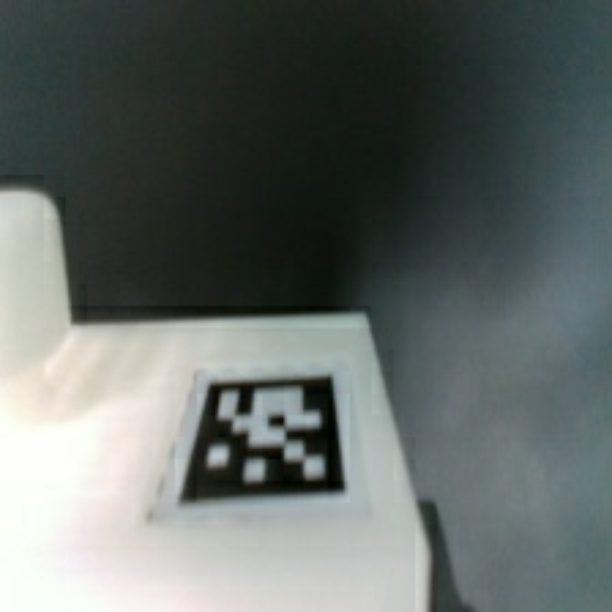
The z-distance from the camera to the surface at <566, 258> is four inches.
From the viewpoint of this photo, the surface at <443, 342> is four inches away.
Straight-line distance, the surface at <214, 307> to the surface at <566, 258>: three inches.
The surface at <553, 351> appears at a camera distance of four inches.
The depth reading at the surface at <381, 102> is four inches.
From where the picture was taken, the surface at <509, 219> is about four inches away.
